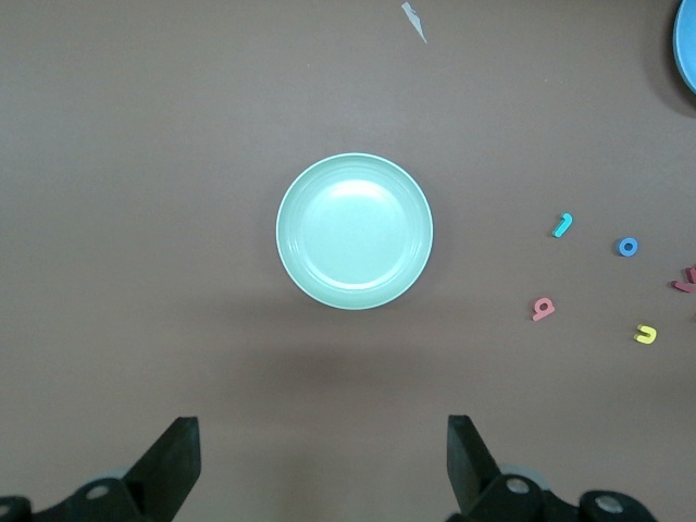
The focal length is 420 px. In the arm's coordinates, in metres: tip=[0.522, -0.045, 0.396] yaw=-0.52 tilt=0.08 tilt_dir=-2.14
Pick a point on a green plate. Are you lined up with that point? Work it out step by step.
Green plate: at (353, 227)
Going straight down, the gripper lands at: (344, 261)
Gap right in the image ≈ 0.013 m
Gap up in the image ≈ 0.044 m
Image right, in the arm's axes = (cos(yaw), sin(yaw)) = (cos(-0.52), sin(-0.52)) = (0.868, -0.497)
Image up, in the arm's axes = (-sin(yaw), cos(yaw)) = (0.497, 0.868)
Move = gap right * image right + gap up * image up = 0.013 * (0.868, -0.497) + 0.044 * (0.497, 0.868) = (0.033, 0.032) m
New position = tip + move = (0.522, -0.045) + (0.033, 0.032) = (0.555, -0.013) m
Length of the move = sqrt(0.033^2 + 0.032^2) = 0.046 m
Lined up (within 0.02 m)? 0.046 >= 0.02, so no
